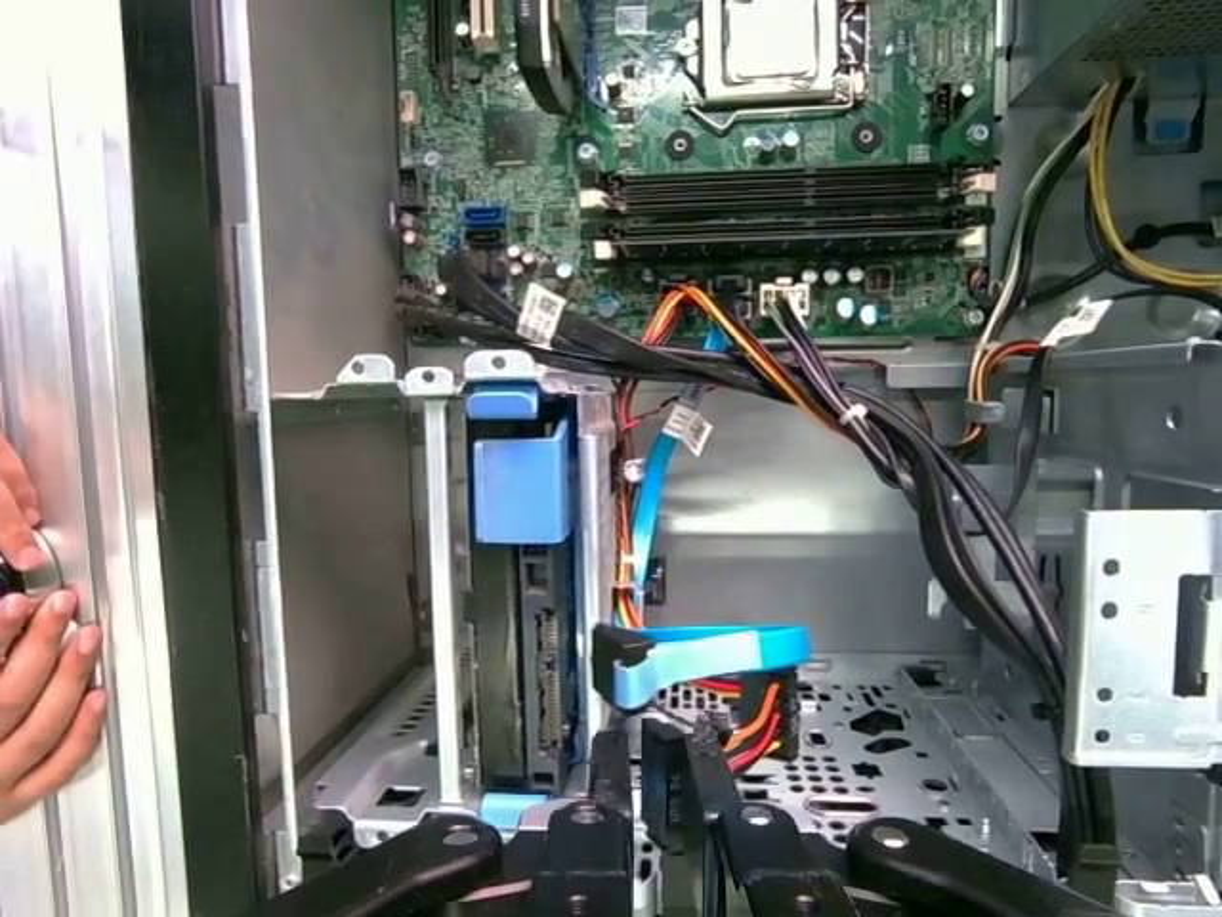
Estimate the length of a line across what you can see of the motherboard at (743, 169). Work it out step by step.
Physical size ≈ 23.5 cm
Edge pixels: (400, 169), (990, 169)
Size in pixels = 990 − 400 = 590 px
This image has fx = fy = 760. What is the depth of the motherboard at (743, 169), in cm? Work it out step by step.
Depth = focal length × physical size ÷ size in pixels = 760 × 23.5 ÷ 590 = 30.3 cm
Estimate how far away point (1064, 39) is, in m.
0.26
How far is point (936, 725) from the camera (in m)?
0.28
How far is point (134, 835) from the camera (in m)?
0.39
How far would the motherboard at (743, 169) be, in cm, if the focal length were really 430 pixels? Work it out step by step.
Depth = focal length × physical size ÷ size in pixels = 430 × 23.5 ÷ 590 = 17.1 cm
